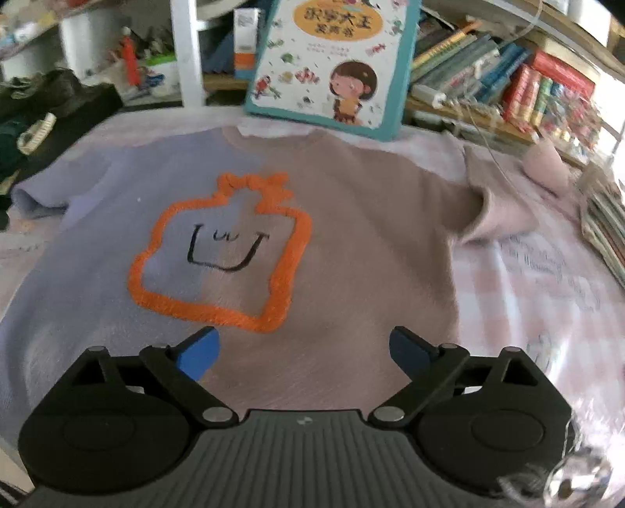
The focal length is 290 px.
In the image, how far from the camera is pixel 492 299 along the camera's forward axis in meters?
0.213

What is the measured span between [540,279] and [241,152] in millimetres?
367

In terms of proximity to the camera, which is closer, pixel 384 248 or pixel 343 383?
pixel 343 383

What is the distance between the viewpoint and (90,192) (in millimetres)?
283

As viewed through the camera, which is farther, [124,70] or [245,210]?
[124,70]

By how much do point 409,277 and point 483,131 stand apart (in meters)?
0.410

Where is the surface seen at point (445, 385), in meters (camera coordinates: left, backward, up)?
(-0.038, -0.065, -0.033)

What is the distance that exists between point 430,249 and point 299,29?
397mm

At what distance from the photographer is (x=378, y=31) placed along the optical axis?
1.094ft

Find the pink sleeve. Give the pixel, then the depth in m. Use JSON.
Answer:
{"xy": [504, 211], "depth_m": 0.242}

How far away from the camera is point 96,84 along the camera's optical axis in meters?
0.456

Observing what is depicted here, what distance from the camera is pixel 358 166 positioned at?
0.315m

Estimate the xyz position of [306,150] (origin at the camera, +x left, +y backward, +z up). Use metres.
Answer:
(-0.006, -0.333, 0.132)

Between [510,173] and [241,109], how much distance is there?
46.8 centimetres

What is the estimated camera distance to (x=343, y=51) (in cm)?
35.8

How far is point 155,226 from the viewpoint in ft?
0.795

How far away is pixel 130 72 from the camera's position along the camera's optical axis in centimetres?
43.7

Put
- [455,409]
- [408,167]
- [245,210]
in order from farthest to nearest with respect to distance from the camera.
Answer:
[408,167] → [245,210] → [455,409]
